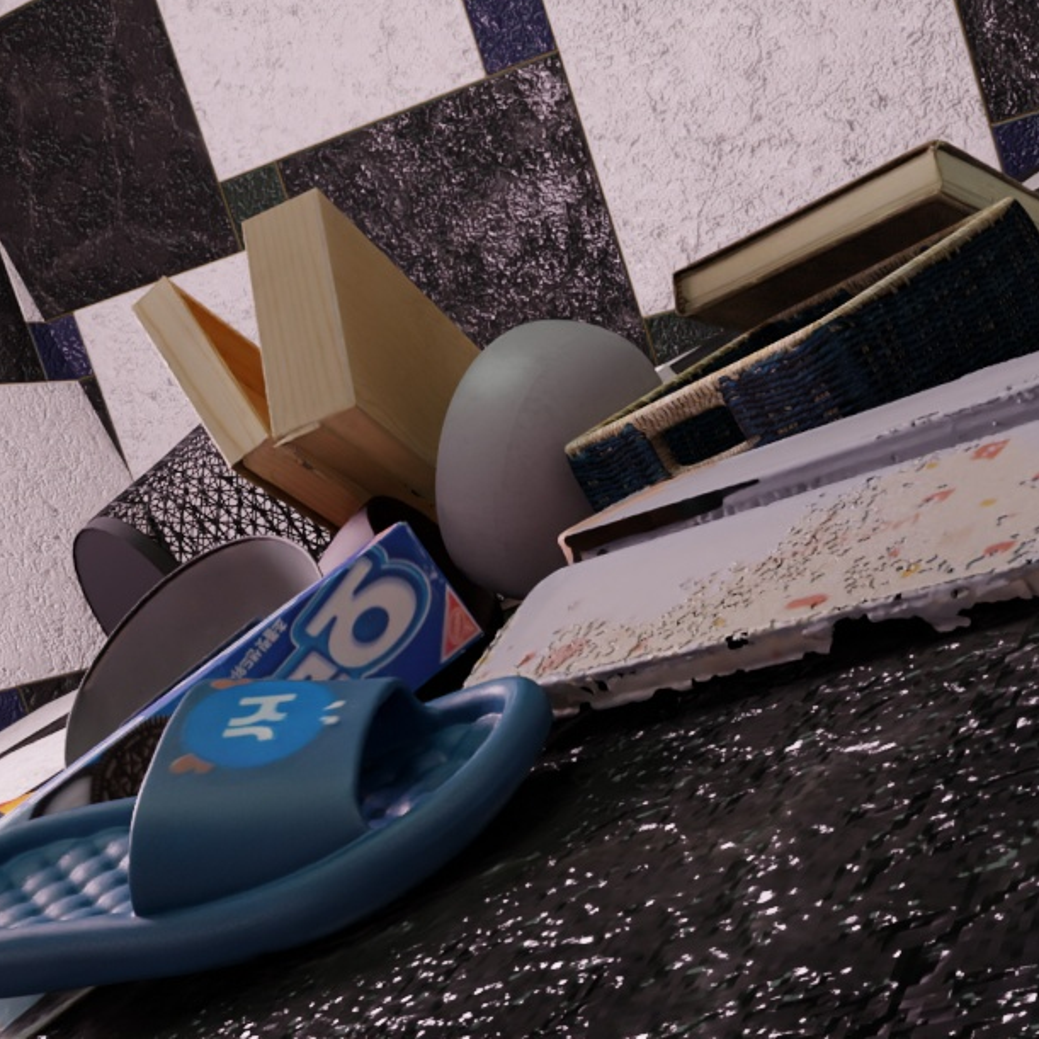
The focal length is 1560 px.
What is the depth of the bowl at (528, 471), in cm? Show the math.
Edges: (601, 326), (468, 576)
Actual size ≈ 13.1 cm
Apparent size = √((601 - 468)² + (576 - 326)²) = 283 px
Distance from the camera = focal length × actual size / apparent size = 1560 × 13.1 / 283 = 72.2 cm
